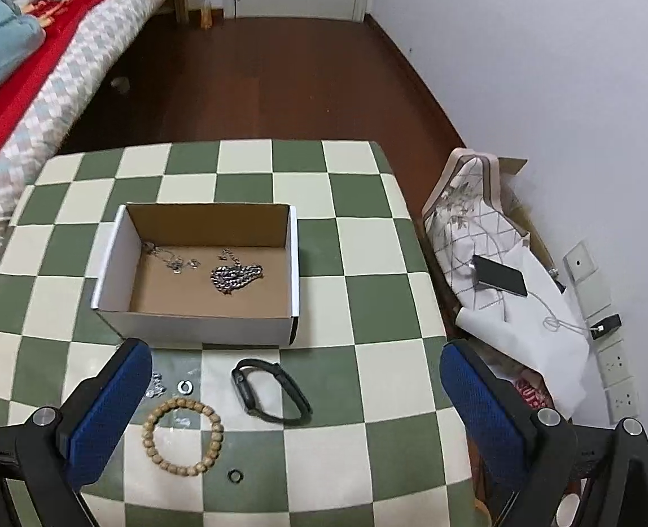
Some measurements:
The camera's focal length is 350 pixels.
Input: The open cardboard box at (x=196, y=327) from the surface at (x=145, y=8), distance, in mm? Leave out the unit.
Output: 1292
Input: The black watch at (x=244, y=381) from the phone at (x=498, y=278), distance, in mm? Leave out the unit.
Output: 638
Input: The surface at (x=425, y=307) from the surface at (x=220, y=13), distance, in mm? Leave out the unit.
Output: 2305
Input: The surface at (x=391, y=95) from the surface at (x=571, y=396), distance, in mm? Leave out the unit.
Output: 1405
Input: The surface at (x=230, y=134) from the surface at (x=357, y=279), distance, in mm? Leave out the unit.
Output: 984
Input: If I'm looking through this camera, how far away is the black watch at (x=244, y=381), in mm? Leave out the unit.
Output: 283
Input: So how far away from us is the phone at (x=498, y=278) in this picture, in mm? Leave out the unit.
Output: 718
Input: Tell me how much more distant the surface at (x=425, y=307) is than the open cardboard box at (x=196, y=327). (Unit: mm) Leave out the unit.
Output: 98
